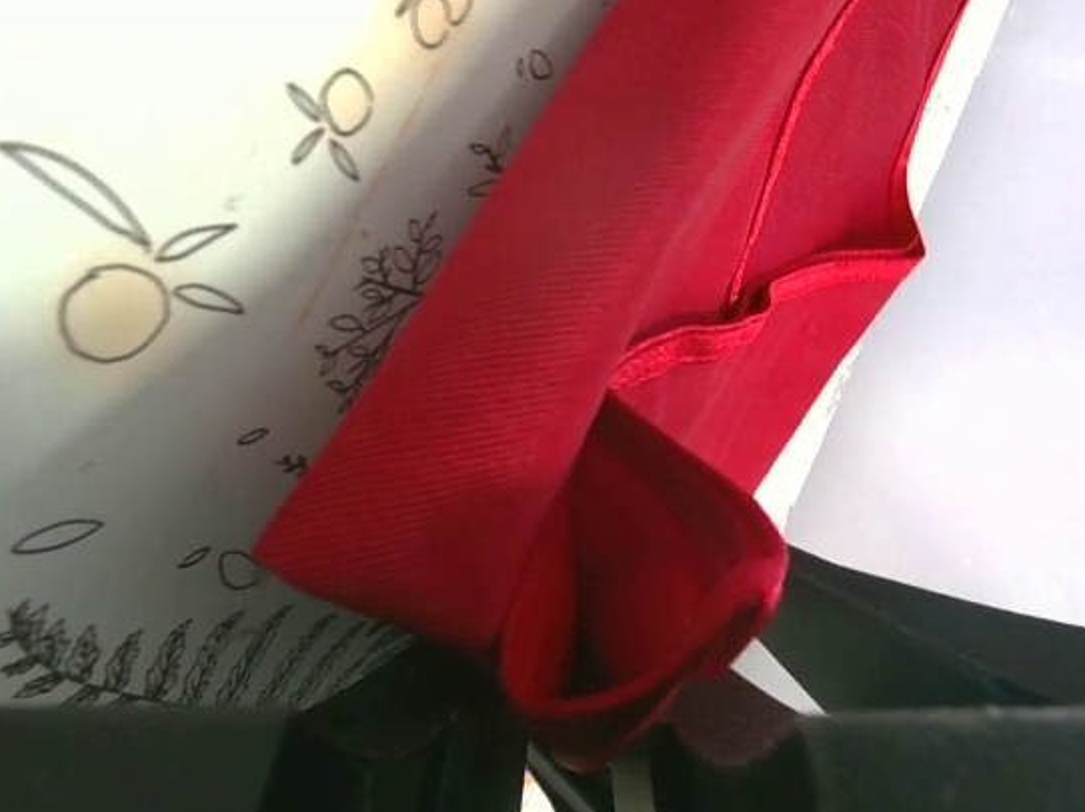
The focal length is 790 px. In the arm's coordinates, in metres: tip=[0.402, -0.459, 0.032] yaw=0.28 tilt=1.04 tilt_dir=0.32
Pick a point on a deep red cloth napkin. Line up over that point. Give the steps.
Deep red cloth napkin: at (543, 469)
Spot straight below the gripper: (537, 562)
Gap right in the picture ≈ -0.025 m
Gap up in the picture ≈ 0.060 m
Picture right, in the arm's axes = (cos(yaw), sin(yaw)) = (cos(0.28), sin(0.28)) = (0.961, 0.276)
Picture up, in the arm's axes = (-sin(yaw), cos(yaw)) = (-0.276, 0.961)
Move = gap right * picture right + gap up * picture up = -0.025 * (0.961, 0.276) + 0.060 * (-0.276, 0.961) = (-0.041, 0.051) m
New position = tip + move = (0.402, -0.459) + (-0.041, 0.051) = (0.361, -0.408) m
Length of the move = sqrt((-0.041)^2 + 0.051^2) = 0.065 m
Lined up to begin with (within 0.02 m)? 0.065 >= 0.02, so no
